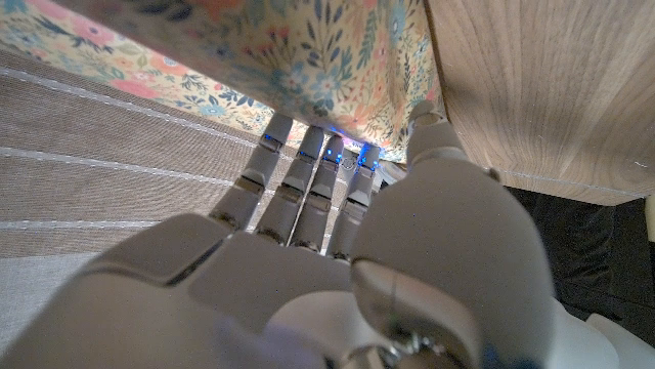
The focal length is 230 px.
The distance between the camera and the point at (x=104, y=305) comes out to 4.8 cm.
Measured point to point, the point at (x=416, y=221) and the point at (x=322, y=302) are 3.0 cm apart.
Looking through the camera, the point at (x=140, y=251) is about 5.8 cm away.
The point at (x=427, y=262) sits 4.9 cm from the camera.
